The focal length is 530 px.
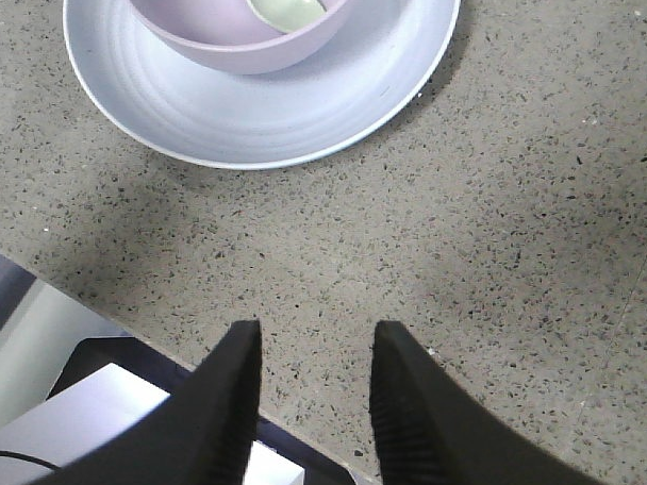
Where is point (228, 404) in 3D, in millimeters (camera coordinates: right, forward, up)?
(-14, 81, -25)

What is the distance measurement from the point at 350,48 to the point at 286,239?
117 millimetres

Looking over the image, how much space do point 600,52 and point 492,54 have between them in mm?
59

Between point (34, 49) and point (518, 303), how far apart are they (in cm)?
31.9

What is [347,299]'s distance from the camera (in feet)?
0.869

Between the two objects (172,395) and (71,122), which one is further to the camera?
(71,122)

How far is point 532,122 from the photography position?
0.931 ft

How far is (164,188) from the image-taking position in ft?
0.949

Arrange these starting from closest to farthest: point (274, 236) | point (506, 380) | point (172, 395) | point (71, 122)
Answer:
point (172, 395) → point (506, 380) → point (274, 236) → point (71, 122)

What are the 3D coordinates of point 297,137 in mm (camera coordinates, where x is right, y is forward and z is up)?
(-14, 280, 56)

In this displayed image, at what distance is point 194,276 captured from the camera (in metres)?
0.274

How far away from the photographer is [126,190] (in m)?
0.290

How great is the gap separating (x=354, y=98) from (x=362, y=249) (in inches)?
3.32

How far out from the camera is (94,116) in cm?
30.6

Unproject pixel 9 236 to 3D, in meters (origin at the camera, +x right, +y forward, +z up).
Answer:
(-0.171, 0.287, 0.003)

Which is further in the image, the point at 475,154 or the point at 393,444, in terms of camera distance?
the point at 475,154

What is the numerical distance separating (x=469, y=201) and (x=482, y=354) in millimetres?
78

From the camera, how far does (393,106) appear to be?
0.879 ft

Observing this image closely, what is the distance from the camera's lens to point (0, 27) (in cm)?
33.0

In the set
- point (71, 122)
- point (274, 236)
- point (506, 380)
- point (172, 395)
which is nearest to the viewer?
point (172, 395)

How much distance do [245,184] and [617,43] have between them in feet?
0.730

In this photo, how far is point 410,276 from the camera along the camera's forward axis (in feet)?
0.872

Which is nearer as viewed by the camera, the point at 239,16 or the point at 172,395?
the point at 172,395
